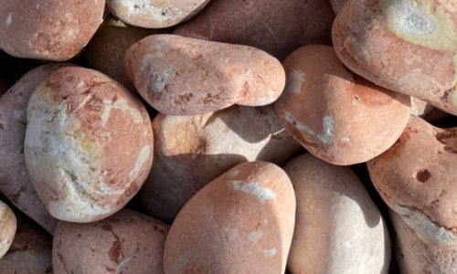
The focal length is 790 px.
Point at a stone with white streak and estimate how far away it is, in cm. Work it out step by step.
Location: (87, 143)
Edge pixels: (79, 68), (94, 220)
Span in pixels = √((94 − 79)² + (220 − 68)²) = 153 px
Actual span ≈ 8.0 cm
Distance from the camera = focal length × actual span ÷ span in pixels = 790 × 8.0 ÷ 153 = 41.3 cm
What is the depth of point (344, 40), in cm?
40.4
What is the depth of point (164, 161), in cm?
45.4
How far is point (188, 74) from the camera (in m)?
0.406
